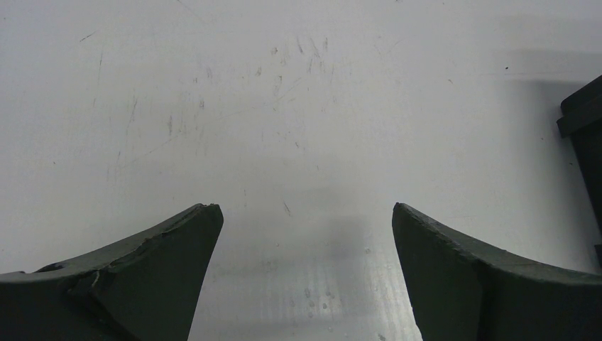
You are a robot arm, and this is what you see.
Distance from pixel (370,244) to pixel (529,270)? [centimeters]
13.5cm
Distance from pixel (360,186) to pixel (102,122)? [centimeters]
19.2cm
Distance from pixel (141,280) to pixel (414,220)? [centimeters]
9.5cm
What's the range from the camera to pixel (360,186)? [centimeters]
21.6cm
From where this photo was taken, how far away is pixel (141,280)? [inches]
3.3in
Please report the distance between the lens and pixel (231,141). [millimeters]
222mm
